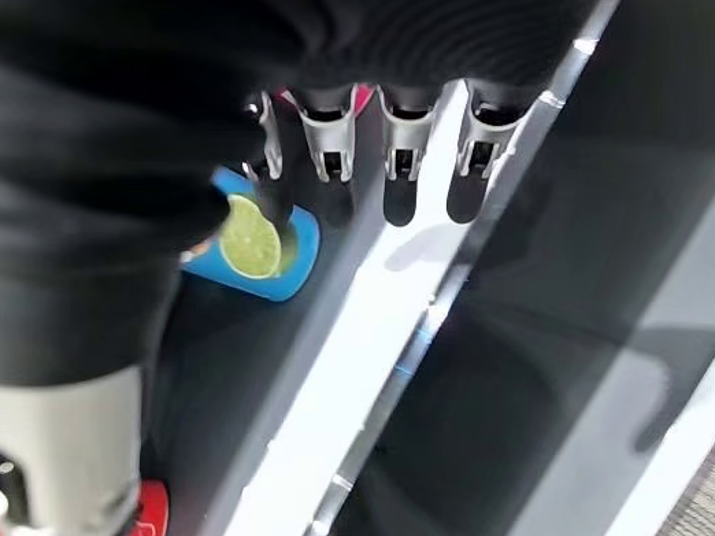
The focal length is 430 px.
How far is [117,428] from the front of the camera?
65mm

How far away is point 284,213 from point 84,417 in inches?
5.45

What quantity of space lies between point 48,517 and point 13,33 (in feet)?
0.217

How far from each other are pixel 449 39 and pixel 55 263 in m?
0.063

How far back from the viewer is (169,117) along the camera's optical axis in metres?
0.051

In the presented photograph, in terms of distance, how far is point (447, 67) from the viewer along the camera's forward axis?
7.7cm

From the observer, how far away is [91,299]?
55mm

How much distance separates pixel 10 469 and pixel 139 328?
2.8cm

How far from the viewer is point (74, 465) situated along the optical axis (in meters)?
0.063

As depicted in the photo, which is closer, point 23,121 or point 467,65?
point 23,121

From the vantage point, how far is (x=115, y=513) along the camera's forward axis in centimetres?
7.1

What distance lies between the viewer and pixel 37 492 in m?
0.062

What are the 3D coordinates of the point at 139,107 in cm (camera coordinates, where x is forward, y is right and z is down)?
(4.8, -2.3, -1.7)

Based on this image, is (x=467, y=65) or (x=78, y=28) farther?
(x=467, y=65)

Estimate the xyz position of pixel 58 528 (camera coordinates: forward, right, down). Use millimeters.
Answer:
(66, -47, 41)

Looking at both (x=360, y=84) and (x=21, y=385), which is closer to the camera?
(x=21, y=385)

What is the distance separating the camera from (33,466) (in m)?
0.061

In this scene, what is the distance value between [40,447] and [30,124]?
44 mm

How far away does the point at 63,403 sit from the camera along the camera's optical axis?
0.059 metres

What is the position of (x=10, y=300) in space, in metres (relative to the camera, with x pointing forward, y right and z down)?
(0.051, -0.041, 0.004)
